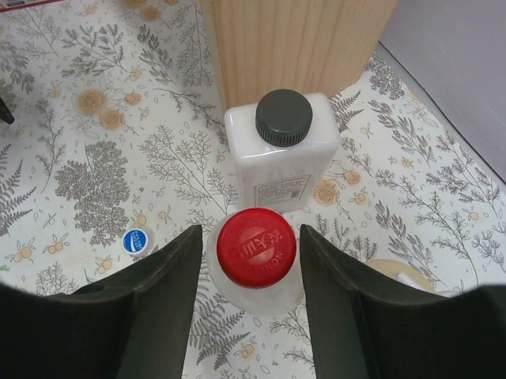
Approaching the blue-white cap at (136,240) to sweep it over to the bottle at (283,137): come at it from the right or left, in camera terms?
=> left
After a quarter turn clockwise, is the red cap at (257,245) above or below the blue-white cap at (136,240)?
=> below
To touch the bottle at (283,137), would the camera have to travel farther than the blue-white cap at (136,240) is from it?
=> no
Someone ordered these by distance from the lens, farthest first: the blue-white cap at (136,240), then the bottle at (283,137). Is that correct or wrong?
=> correct
